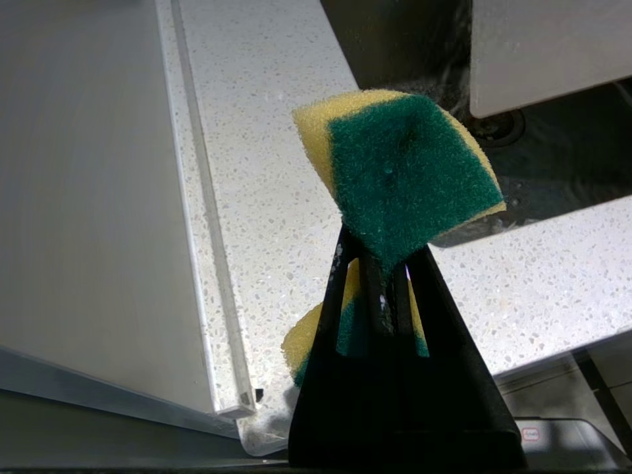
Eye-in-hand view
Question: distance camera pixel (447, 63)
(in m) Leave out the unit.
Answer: 0.689

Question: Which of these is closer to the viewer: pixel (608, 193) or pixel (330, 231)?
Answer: pixel (330, 231)

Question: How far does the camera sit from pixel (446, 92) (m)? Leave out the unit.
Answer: 0.689

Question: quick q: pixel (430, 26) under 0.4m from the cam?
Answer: No.

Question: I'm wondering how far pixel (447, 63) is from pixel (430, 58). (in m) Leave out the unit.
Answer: 0.031

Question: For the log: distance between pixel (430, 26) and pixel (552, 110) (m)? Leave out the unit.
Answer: 0.252

